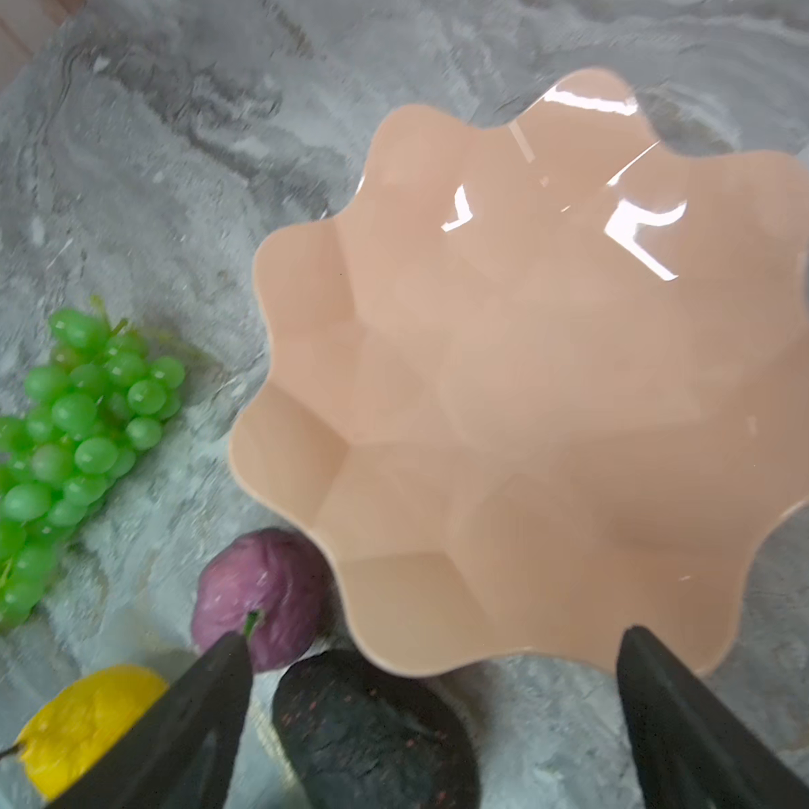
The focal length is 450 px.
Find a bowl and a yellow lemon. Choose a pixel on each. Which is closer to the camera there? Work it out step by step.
Bowl: at (559, 398), depth ≈ 23.0 cm
Yellow lemon: at (85, 720), depth ≈ 19.1 cm
Comparison: 19.1 < 23.0
Answer: yellow lemon
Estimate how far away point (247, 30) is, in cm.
39.8
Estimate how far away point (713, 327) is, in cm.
20.2
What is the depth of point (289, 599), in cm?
19.5
